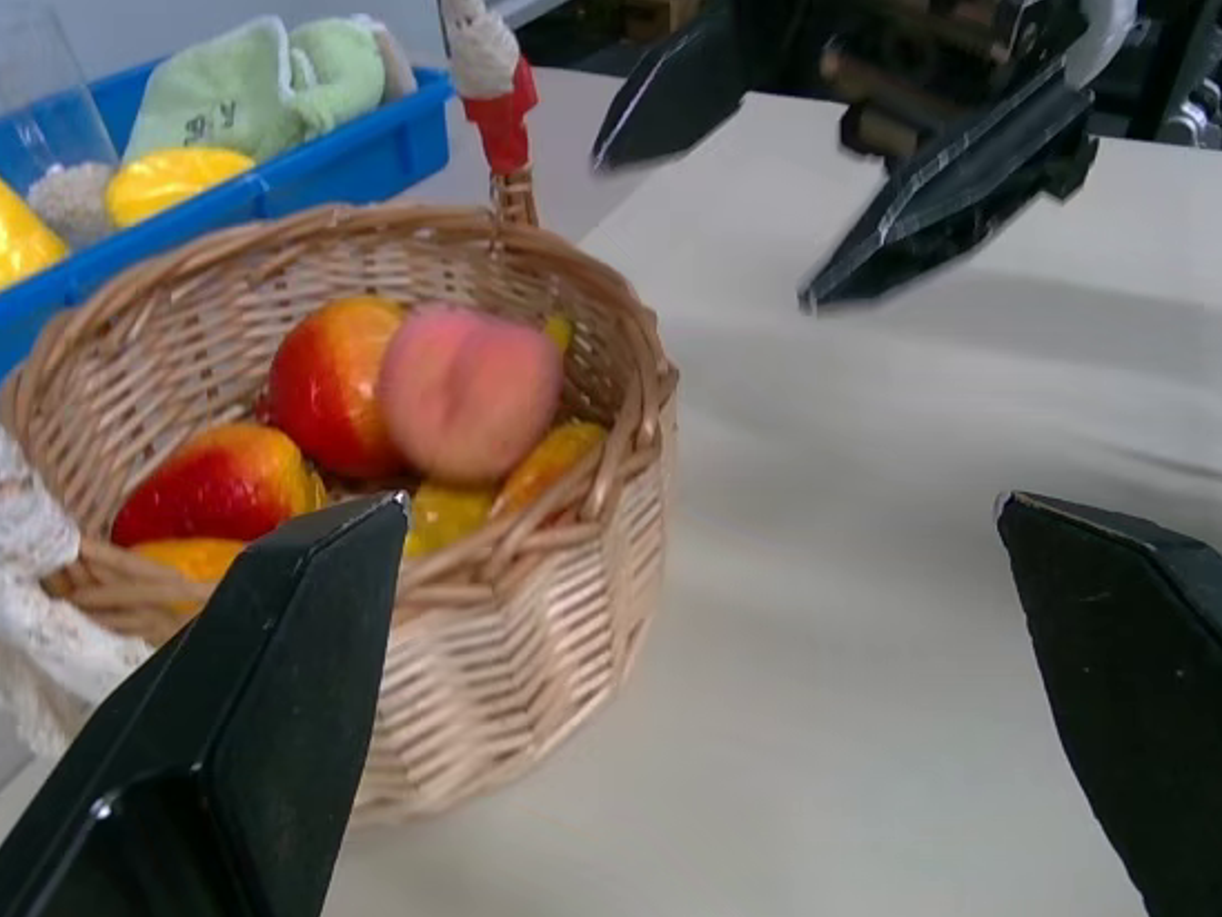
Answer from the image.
Prompt: Is the breadth of the peach at (468,386) smaller than 0.1 meters?
Response: Yep.

Prompt: What's the depth to the peach at (468,386)? Report lengths in meters.
Response: 0.282

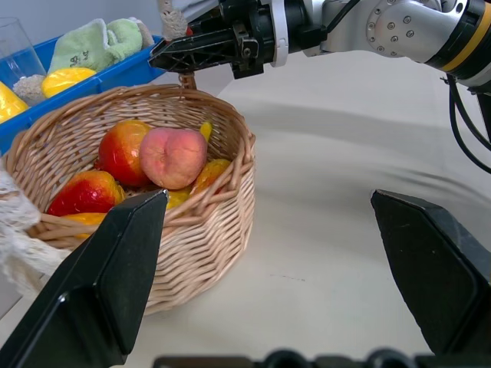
Prompt: What's the depth to the peach at (173,153)? Report lengths in meters.
Response: 0.264

